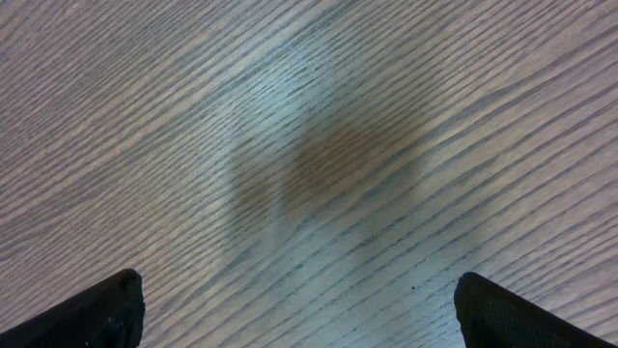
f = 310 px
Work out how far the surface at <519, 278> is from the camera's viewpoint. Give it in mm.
183 mm
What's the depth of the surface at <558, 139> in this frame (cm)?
17.0 cm
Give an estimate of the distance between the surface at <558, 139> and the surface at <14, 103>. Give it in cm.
31.8 cm
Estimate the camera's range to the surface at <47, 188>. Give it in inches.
7.8 in
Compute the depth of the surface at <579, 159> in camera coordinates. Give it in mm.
170 mm
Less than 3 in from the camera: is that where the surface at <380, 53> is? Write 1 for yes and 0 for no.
0
